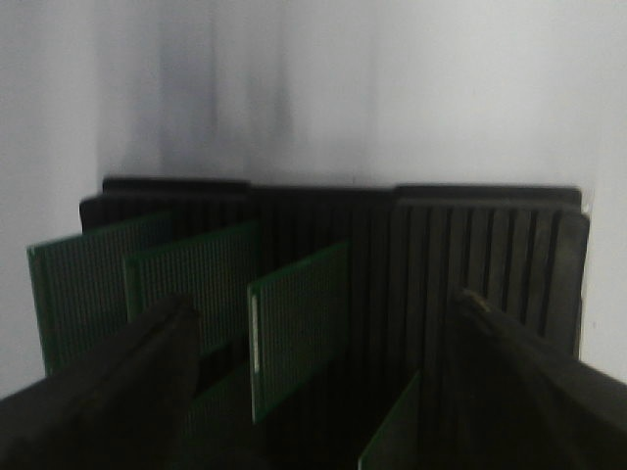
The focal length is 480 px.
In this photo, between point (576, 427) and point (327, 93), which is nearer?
point (576, 427)

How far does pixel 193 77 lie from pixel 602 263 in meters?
0.25

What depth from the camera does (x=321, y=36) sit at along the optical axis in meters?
0.27

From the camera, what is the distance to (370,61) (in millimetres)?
264

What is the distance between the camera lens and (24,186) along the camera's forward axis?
310mm

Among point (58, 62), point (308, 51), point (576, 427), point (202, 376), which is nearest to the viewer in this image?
point (576, 427)

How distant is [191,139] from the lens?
0.940ft

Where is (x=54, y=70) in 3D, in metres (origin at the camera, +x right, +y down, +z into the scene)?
(-0.160, -0.088, 0.298)

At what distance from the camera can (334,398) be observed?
257 millimetres

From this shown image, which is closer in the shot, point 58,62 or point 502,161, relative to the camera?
point 502,161

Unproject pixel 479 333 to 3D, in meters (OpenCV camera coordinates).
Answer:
(0.032, 0.024, 0.095)

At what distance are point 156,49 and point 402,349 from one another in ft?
0.72

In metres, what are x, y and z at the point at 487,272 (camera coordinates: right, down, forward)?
(0.083, 0.028, 0.230)

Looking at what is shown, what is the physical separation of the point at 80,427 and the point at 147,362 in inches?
0.73

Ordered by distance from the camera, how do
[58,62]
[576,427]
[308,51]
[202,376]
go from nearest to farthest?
[576,427]
[202,376]
[308,51]
[58,62]

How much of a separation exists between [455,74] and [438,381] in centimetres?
16.0

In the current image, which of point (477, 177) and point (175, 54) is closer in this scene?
point (477, 177)

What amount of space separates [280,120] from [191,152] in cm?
5.8

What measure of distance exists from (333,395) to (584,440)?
0.20 meters

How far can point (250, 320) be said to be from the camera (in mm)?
186

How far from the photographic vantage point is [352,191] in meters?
0.27

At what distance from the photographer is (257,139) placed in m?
0.28

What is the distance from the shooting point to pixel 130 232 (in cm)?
23.2
